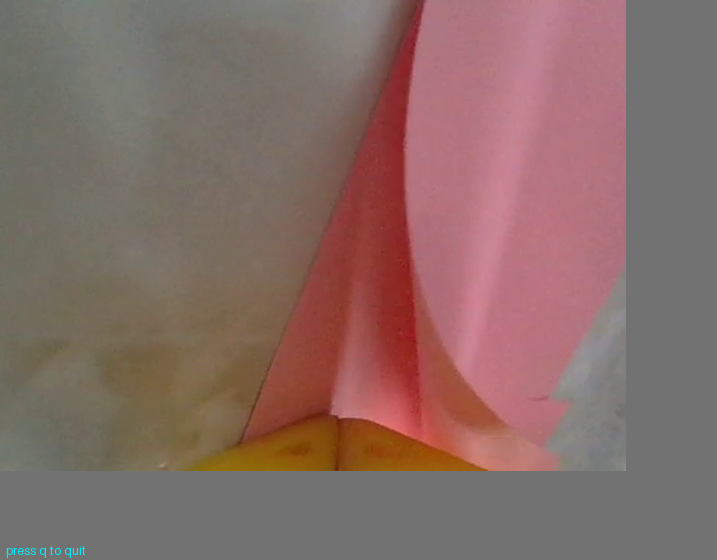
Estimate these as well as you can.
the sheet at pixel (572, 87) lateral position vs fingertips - 1.5 inches to the right
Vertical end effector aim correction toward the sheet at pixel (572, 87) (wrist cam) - up
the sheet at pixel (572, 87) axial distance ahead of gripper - 1.0 inches
